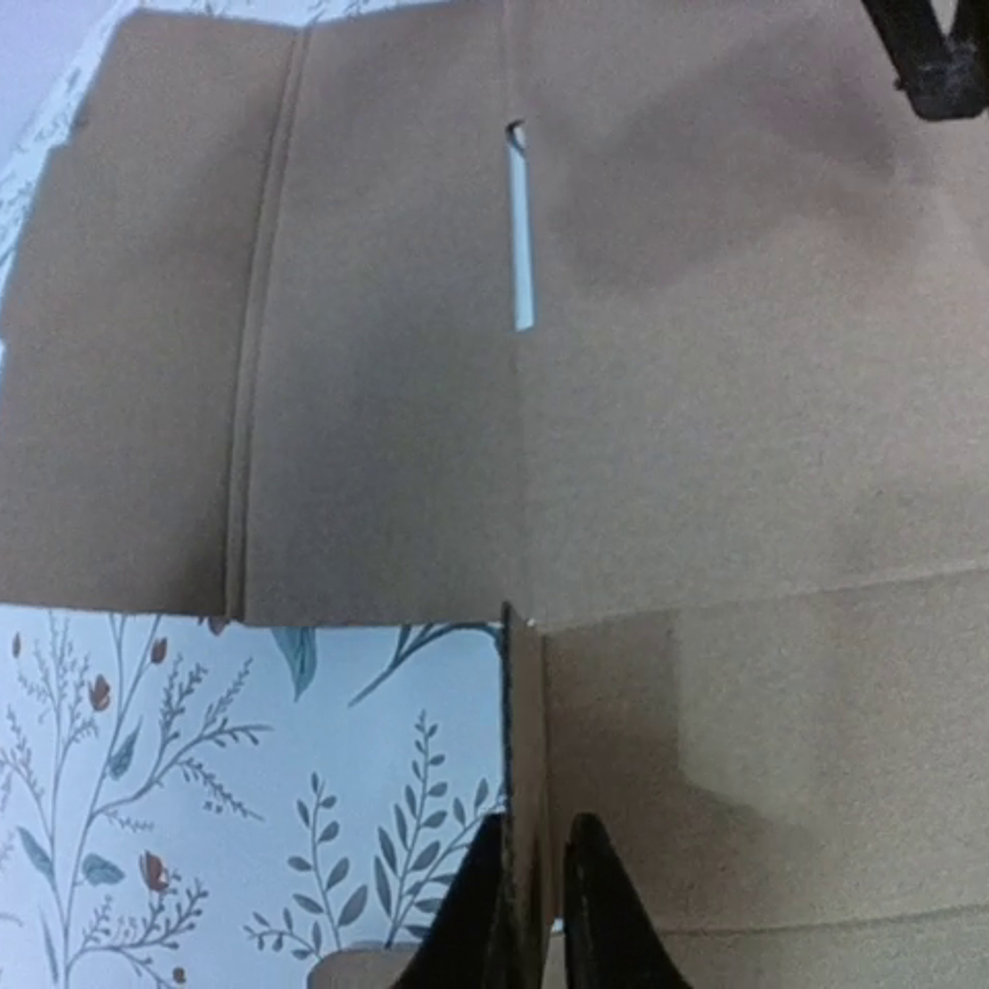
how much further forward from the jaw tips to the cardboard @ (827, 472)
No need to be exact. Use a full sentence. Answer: Only counting the approach direction, the cardboard @ (827, 472) is forward of the fingertip plane by 5 cm.
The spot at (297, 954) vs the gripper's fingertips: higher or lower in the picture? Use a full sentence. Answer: In the picture, the spot at (297, 954) appears lower than the gripper's fingertips.
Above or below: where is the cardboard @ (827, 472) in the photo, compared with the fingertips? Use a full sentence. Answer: In the photo, the cardboard @ (827, 472) is above the fingertips.
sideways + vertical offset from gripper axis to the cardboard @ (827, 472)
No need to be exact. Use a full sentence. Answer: Aligning the claw with the cardboard @ (827, 472) in the gripper's frame takes 5 cm to the right and 4 cm up.
